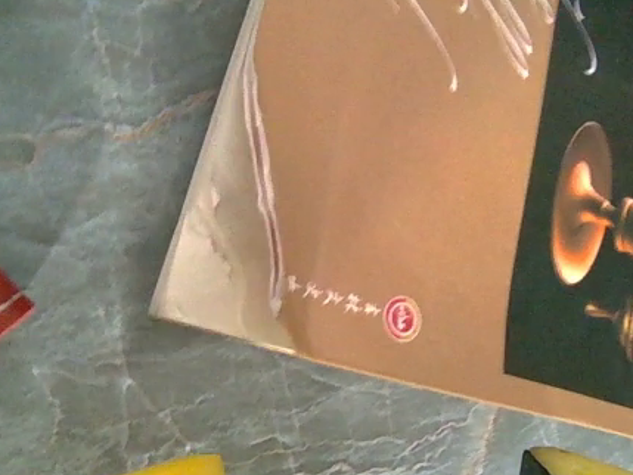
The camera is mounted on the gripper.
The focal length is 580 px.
the camera and the spot at (105, 331) more than 70mm apart?
Yes
Range to the spot at (534, 213)?
121mm
Report the depth value at the spot at (191, 18).
116mm
How far into the scene is the spot at (90, 416), counting from the camera?
104mm
How much distance separates the camera from the spot at (410, 18)?
112mm
Checking: how far is the spot at (216, 394) from my camera right now?
112mm
If I'm looking through this camera, how far away is the spot at (223, 132)?
95mm
